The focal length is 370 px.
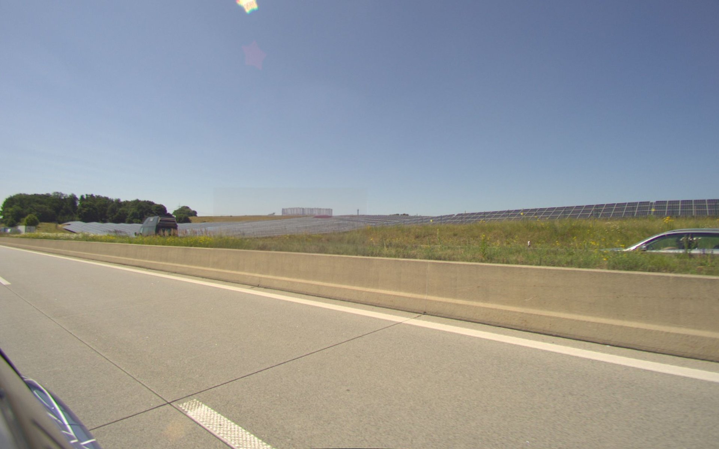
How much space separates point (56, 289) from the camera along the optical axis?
9.72m

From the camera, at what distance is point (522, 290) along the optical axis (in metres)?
5.42

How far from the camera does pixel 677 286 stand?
4360 mm

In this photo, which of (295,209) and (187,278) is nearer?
(187,278)

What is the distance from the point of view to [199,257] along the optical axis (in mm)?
12001

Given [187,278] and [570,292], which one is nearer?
[570,292]

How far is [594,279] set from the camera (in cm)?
489

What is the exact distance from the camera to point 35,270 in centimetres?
1505

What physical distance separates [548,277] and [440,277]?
167cm

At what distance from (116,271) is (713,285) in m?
16.6

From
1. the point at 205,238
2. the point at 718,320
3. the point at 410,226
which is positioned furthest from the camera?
the point at 410,226

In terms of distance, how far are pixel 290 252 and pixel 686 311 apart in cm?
761

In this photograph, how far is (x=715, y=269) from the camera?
4.72 meters

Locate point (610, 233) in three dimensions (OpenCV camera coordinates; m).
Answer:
(17.41, 0.69, 25.32)

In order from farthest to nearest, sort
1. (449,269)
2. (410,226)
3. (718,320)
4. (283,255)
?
(410,226) > (283,255) > (449,269) > (718,320)

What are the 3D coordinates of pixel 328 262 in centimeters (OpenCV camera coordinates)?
(-56, 83, 819)

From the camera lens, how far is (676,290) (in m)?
4.36

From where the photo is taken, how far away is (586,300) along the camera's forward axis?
4.93 meters

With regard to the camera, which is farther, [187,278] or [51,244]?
[51,244]

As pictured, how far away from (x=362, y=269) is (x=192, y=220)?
25.1 m

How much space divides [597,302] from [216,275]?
957 centimetres

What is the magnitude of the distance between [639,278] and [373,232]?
21.2 m

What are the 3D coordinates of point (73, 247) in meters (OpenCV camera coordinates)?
(-16.99, 1.43, 22.68)
